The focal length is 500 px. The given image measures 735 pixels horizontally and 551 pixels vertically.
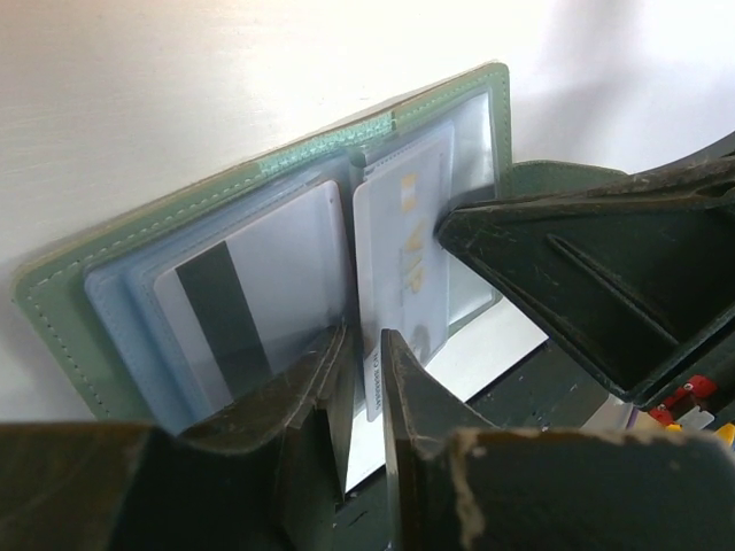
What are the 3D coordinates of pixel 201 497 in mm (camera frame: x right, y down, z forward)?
(-14, 19, 43)

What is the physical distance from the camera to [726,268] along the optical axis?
138 millimetres

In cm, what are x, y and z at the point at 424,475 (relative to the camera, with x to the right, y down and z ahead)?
(0.5, 1.7, 4.1)

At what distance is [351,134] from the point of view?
0.141m

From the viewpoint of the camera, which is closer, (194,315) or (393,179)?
(194,315)

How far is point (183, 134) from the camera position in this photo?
111 mm

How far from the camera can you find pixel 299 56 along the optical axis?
0.401ft

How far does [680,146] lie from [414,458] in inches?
14.86

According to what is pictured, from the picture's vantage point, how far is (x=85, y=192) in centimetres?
10.2

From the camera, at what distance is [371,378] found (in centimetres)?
18.0

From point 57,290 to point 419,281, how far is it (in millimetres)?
112

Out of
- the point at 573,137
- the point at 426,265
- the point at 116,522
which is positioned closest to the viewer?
the point at 116,522

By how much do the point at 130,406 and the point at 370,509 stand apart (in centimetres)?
14.1

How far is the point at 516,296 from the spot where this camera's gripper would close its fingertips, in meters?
0.055

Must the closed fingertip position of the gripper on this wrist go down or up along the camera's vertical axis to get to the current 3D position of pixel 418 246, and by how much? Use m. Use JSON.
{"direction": "up", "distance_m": 0.028}

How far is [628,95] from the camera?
253 mm

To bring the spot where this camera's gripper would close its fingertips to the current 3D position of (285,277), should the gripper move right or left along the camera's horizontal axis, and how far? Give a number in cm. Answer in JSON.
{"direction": "left", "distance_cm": 2.3}

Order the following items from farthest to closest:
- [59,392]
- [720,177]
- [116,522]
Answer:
[720,177]
[59,392]
[116,522]

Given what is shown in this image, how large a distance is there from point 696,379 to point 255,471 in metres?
0.145

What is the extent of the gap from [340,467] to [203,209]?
0.070m

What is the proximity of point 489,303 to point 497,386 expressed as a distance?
72mm

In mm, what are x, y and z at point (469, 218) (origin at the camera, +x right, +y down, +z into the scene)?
(34, -19, 165)

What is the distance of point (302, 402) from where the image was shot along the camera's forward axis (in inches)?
3.46

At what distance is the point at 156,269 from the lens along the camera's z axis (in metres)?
0.118

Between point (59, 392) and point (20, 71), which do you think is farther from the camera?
point (59, 392)

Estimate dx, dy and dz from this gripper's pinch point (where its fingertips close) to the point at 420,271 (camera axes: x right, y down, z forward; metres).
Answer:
(0.020, -0.020, 0.028)

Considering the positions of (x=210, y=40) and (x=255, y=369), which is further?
(x=255, y=369)
